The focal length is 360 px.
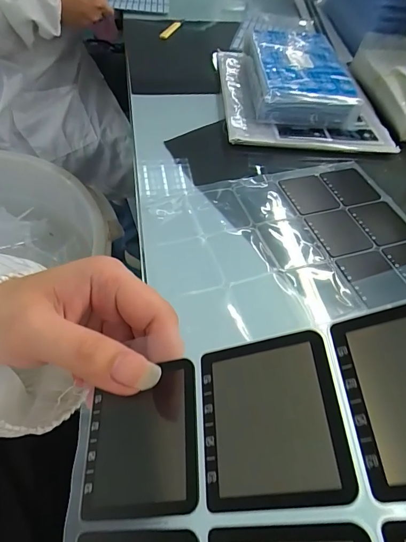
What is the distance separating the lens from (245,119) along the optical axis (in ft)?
1.50

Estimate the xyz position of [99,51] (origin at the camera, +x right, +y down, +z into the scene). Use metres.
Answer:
(-0.302, -0.638, 1.055)

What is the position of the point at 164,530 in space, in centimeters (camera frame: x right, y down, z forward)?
(-1.3, 8.9, 12.5)

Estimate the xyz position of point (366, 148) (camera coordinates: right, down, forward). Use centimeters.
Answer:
(19.8, -14.8, 44.0)

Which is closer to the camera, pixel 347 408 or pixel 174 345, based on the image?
pixel 347 408

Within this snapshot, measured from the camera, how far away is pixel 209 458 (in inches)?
5.14

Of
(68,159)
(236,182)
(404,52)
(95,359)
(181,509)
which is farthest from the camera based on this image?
(68,159)

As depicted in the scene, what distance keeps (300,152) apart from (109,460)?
39.4 centimetres

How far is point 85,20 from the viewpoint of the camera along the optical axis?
668 mm

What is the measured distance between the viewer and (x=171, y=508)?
0.419 ft

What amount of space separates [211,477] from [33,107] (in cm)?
86.1

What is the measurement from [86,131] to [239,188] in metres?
0.53

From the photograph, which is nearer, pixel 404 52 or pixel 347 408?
pixel 347 408

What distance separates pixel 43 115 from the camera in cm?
78.5

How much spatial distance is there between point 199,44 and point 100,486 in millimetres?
1119

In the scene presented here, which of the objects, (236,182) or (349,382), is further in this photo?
(236,182)

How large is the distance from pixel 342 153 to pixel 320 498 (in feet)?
1.35

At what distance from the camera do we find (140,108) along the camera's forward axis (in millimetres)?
515

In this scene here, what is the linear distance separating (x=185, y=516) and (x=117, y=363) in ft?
0.20

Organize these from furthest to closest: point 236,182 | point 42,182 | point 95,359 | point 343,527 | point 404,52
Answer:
point 42,182
point 404,52
point 236,182
point 95,359
point 343,527

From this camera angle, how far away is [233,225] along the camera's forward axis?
1.163 feet

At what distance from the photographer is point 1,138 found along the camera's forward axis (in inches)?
30.60

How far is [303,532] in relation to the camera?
0.11 m
